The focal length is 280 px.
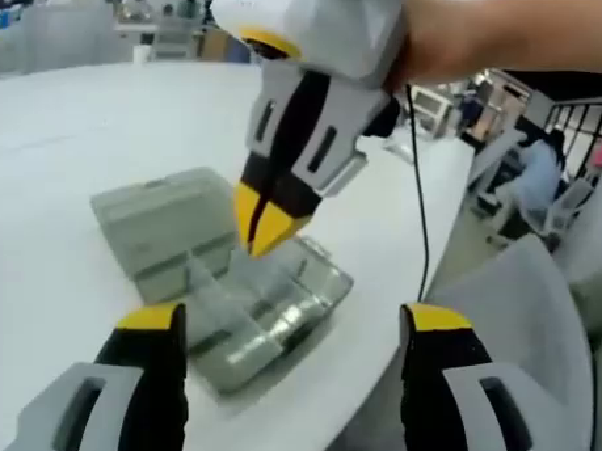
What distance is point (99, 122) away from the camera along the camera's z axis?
1.384 feet

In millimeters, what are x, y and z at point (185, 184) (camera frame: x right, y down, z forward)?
(-144, -49, 324)

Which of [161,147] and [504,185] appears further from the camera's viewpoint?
[504,185]

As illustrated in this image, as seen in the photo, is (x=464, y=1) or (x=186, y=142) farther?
(x=186, y=142)

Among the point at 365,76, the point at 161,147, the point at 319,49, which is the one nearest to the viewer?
the point at 319,49

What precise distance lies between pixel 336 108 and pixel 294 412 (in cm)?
22.5

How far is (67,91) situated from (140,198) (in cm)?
59.1

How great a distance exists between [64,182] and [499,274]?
1.843 ft

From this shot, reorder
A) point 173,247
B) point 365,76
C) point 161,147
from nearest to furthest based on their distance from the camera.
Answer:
point 365,76 < point 173,247 < point 161,147

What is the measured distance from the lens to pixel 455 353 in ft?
0.246

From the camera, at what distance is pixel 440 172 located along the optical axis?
791 mm

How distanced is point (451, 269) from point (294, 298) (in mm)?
1913

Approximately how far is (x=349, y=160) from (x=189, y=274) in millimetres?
182

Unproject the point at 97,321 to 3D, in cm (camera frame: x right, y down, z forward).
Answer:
(-17.4, 9.2, 18.6)

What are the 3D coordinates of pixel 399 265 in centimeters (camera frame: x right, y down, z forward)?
(14.1, 6.0, 38.2)

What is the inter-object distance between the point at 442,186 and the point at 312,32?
2.385ft

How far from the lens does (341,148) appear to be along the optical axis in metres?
0.135

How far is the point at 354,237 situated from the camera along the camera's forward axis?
1.316ft

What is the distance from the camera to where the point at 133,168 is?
1.175ft

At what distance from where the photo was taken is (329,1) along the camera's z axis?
71 mm

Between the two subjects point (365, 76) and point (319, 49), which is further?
point (365, 76)

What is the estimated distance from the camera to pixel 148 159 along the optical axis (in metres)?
0.388

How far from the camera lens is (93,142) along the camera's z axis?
1.206 feet
